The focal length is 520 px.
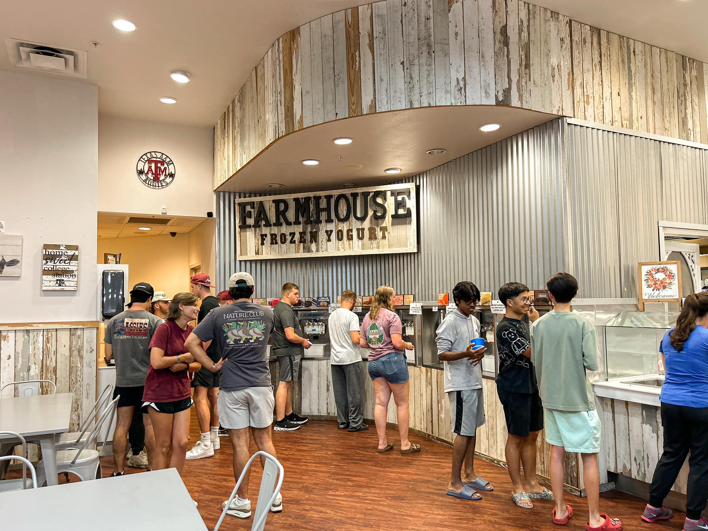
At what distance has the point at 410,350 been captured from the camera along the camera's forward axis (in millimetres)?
5961

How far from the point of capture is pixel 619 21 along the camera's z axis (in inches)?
181

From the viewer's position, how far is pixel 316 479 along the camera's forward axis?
4336 mm

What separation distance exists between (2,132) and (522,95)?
5059 millimetres

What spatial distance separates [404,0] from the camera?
424 cm

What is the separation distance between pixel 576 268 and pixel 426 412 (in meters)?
2.31

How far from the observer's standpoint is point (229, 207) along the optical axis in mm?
7168

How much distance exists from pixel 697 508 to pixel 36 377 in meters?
5.58

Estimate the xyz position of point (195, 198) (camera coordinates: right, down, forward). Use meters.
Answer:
(-2.14, -0.90, 7.06)

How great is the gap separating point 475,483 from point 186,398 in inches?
89.1

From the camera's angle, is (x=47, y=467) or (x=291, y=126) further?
(x=291, y=126)

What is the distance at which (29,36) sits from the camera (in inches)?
188

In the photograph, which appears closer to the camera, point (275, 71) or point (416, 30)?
point (416, 30)

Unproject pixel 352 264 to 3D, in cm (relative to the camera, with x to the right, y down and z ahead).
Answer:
(-2, -2, 706)

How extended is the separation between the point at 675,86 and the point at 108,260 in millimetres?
6523

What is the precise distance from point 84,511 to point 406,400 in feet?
12.3

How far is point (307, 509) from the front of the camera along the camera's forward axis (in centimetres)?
372

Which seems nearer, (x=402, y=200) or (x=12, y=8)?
(x=12, y=8)

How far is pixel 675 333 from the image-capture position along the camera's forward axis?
3.31 metres

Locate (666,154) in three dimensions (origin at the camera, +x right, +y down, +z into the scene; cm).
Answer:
(300, -106, 502)

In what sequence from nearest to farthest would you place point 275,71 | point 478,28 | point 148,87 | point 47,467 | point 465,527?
point 47,467
point 465,527
point 478,28
point 275,71
point 148,87

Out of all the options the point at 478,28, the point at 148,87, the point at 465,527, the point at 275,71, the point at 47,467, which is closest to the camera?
the point at 47,467

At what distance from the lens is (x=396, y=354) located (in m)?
5.23
